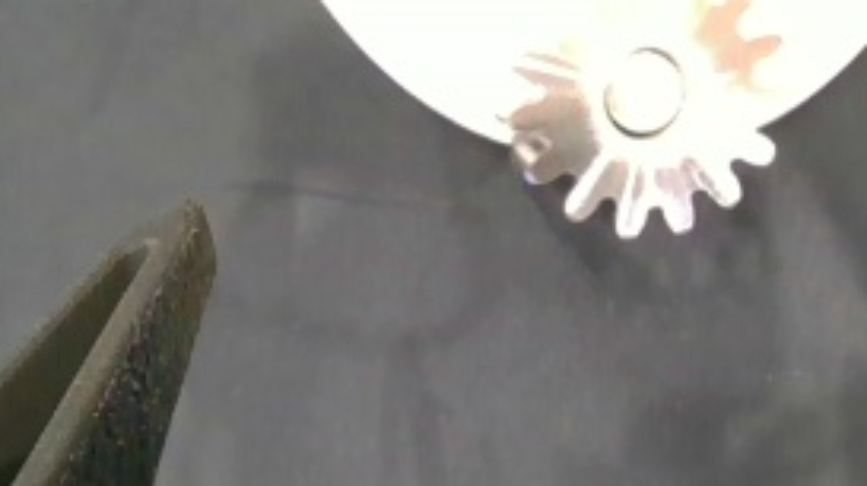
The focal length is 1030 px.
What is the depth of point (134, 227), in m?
0.211
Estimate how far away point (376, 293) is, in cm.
22.2
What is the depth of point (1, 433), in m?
0.089
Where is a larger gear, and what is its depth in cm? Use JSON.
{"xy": [633, 128], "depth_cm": 18.7}
